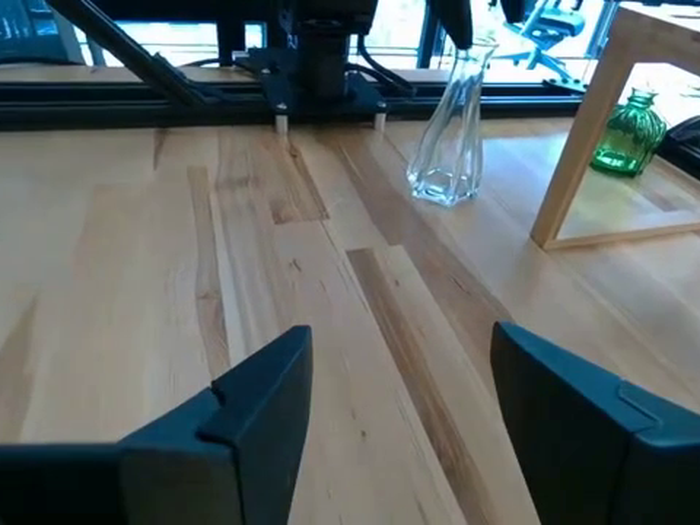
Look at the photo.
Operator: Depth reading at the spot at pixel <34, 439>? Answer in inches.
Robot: The spot at pixel <34, 439> sits about 8.4 inches away.
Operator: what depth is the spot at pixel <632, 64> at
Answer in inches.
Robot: Close to 10.7 inches.
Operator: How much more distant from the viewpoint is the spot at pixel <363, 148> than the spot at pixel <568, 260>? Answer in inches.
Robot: 4.6 inches, approximately.
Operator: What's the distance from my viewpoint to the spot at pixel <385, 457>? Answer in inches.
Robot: Roughly 8.7 inches from the viewpoint.
